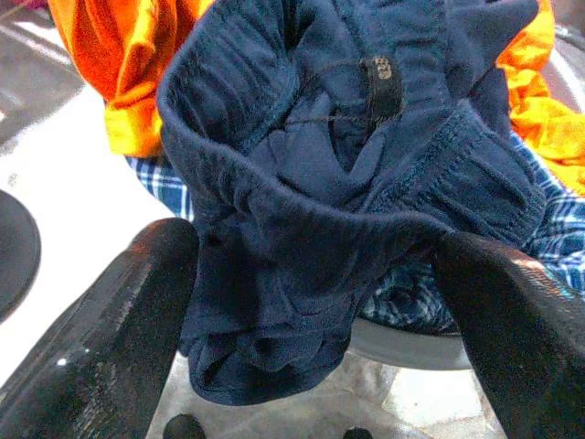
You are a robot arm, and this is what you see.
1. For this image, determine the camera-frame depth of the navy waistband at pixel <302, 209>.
Around 8.2cm.
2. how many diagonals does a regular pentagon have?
a regular pentagon has five diagonals.
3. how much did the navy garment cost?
i can't tell what it cost from a photo.
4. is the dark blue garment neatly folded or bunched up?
it's bunched up and hanging loosely, not neatly folded.
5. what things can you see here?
there's a navy garment with an elastic waistband, some orange fabric, blue plaid fabric, a grey rounded container under the pile, and two dark gripper fingers.
